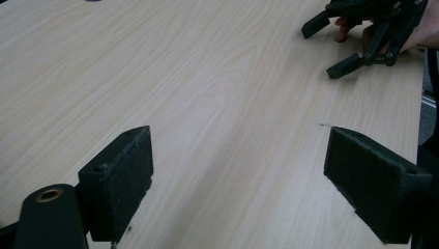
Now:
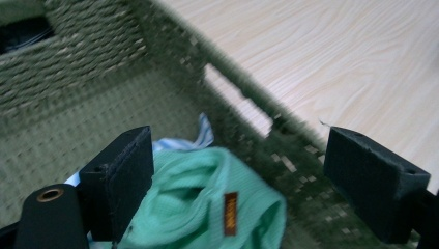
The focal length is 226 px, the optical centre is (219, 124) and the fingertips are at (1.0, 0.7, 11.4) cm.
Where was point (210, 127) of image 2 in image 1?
out of view
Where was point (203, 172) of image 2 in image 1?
out of view
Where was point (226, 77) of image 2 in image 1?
out of view
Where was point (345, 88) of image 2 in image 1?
[195, 120]
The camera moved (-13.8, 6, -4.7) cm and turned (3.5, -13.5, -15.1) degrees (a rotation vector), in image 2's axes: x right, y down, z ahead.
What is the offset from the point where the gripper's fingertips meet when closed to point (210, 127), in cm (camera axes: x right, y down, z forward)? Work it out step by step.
Same point in image 1: out of view, so can't triangulate
Depth ≈ 25.4 cm
Right of the camera = (x − centre x) × depth ÷ focal length = (210 − 219) × 25.4 ÷ 226 = -1.0 cm
Down from the camera = (y − centre y) × depth ÷ focal length = (127 − 124) × 25.4 ÷ 226 = 0.3 cm
From the fingertips = (right, down, depth) − fingertips = (-1.0, 0.3, 25.4) − (1.0, 0.7, 11.4) = (-2.0, -0.4, 14.0) cm
Would the fingertips close on that exact spot? no
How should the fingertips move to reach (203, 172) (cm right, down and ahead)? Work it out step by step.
Same point in image 1: out of view, so can't triangulate
Depth ≈ 19.0 cm
Right of the camera = (x − centre x) × depth ÷ focal length = (203 − 219) × 19.0 ÷ 226 = -1.3 cm
Down from the camera = (y − centre y) × depth ÷ focal length = (172 − 124) × 19.0 ÷ 226 = 4.0 cm
From the fingertips = (right, down, depth) − fingertips = (-1.3, 4.0, 19.0) − (1.0, 0.7, 11.4) = (-2.3, 3.3, 7.6) cm
Would the fingertips close on that exact spot? no
